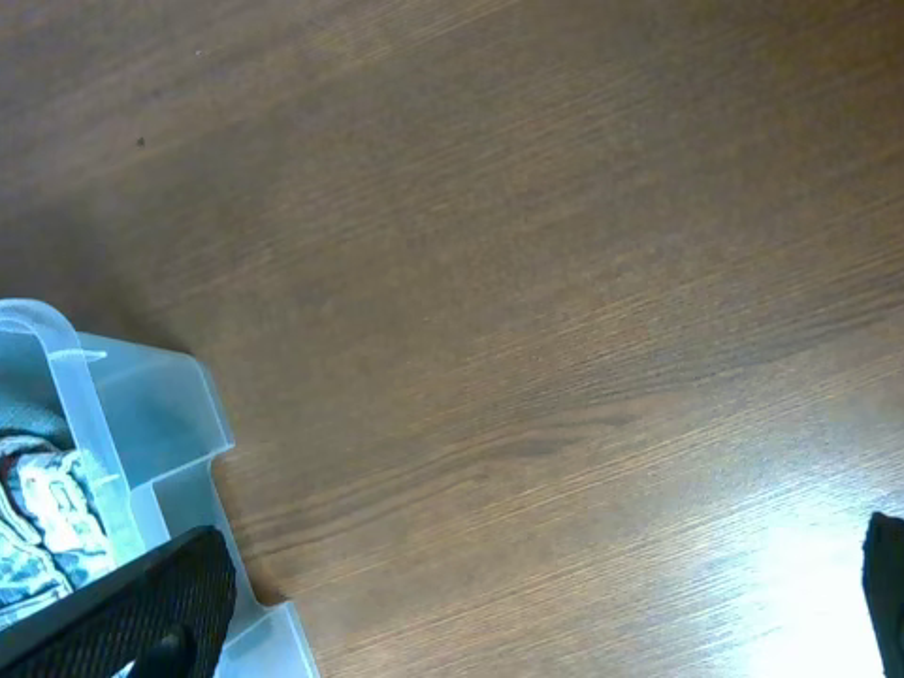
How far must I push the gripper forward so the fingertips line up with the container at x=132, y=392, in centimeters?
18.1 centimeters

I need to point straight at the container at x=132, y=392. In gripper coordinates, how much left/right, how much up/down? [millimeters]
left 188 millimeters / down 74 millimeters

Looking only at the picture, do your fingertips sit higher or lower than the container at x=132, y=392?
lower

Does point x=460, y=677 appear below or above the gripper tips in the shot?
below

